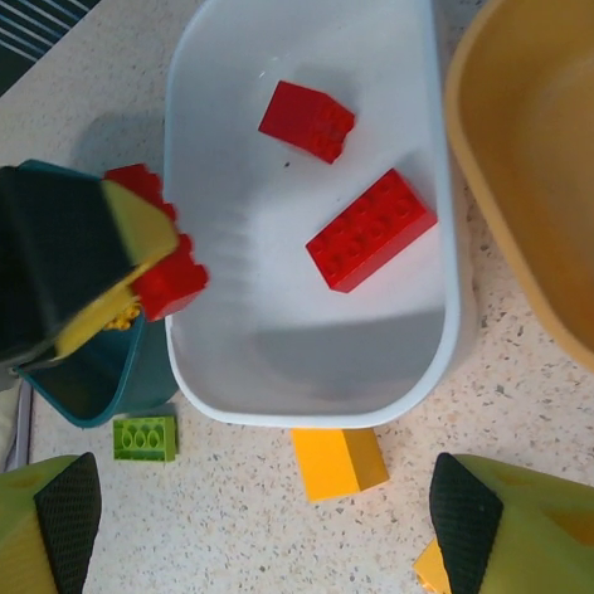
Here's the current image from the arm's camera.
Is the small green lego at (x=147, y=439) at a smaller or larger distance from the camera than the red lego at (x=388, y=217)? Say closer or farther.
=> farther
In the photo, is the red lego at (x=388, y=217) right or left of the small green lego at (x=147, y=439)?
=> right
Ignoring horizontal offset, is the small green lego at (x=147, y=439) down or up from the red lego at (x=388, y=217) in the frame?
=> down
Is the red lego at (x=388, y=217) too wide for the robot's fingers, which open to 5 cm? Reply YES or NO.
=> NO
